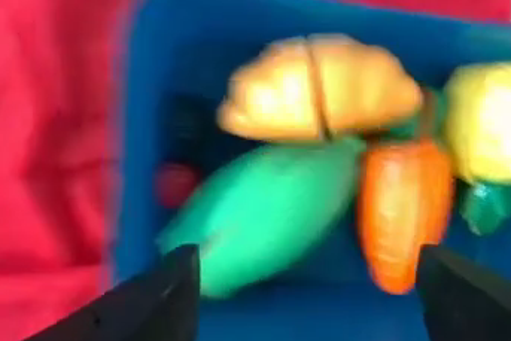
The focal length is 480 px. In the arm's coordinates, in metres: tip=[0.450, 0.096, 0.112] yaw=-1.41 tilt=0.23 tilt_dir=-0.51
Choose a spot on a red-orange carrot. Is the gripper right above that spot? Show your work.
Red-orange carrot: at (404, 204)
Where the gripper would land: (273, 203)
Error right in the picture ~ 0.052 m
Error up in the picture ~ -0.002 m
Picture right, in the arm's axes = (cos(yaw), sin(yaw)) = (cos(-1.41), sin(-1.41)) = (0.160, -0.987)
Picture up, in the arm's axes = (-sin(yaw), cos(yaw)) = (0.987, 0.160)
Move = error right * picture right + error up * picture up = 0.052 * (0.160, -0.987) + (-0.002) * (0.987, 0.160) = (0.006, -0.052) m
Target = tip + move = (0.450, 0.096) + (0.006, -0.052) = (0.456, 0.044) m
Distance to move = sqrt(0.006**2 + (-0.052)**2) = 0.052 m
Lined up (within 0.02 m)? 0.052 >= 0.02, so no
